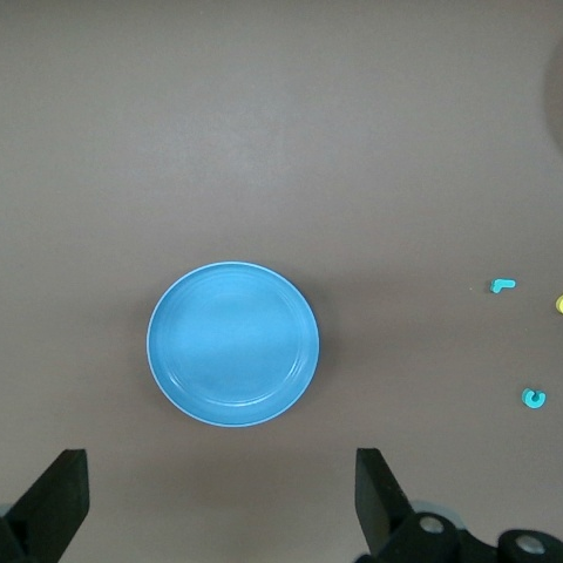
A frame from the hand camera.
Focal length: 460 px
**Question:** width of the blue plate? Use cm. Reply in plain English.
**Answer:** It measures about 19.7cm.

**Question:** What's the depth of the blue plate in this frame? Use cm. Reply in plain English.
**Answer:** It's 53.9cm away.

